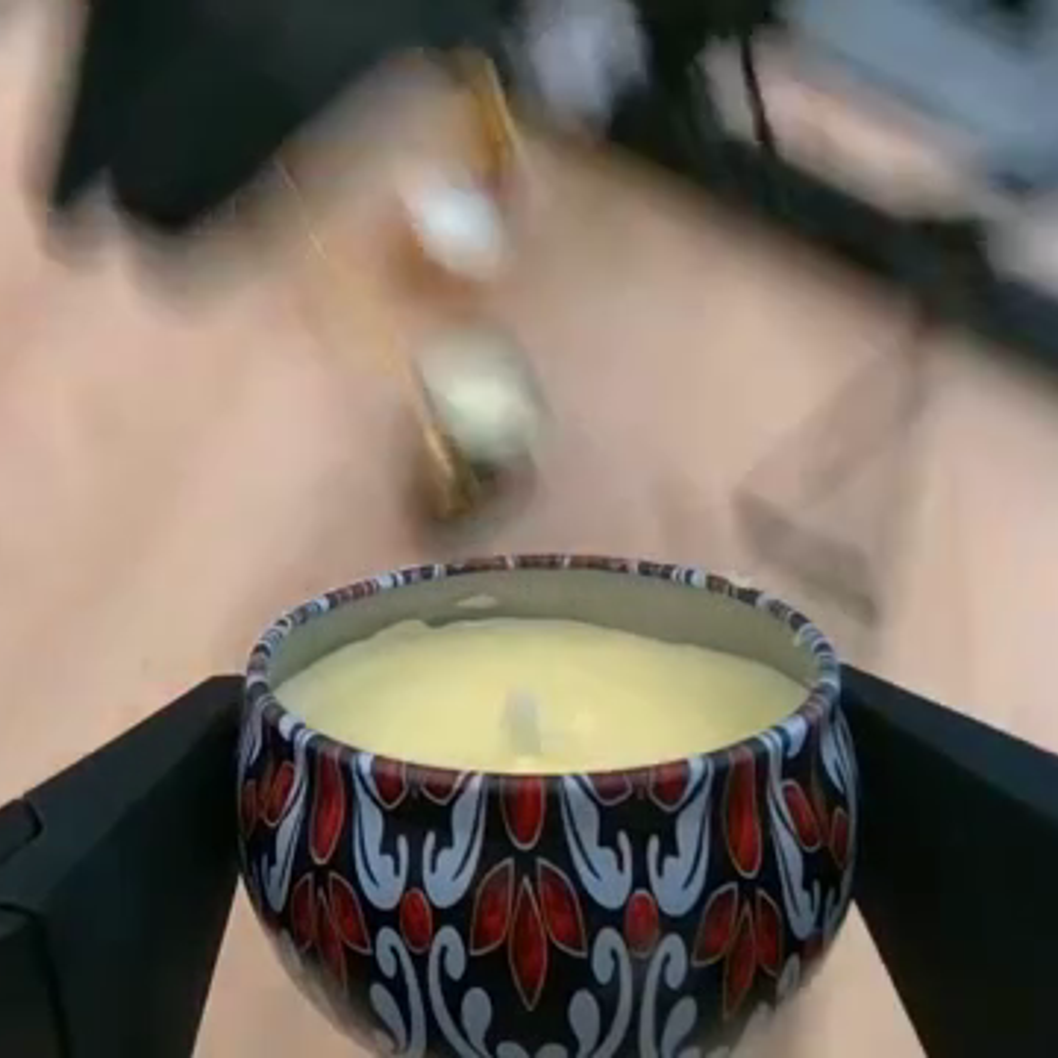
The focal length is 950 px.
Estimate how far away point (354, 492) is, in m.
0.44
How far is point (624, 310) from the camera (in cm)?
53.4
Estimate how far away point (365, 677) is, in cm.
10.7
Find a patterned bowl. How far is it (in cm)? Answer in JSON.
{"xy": [512, 915], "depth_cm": 7.2}
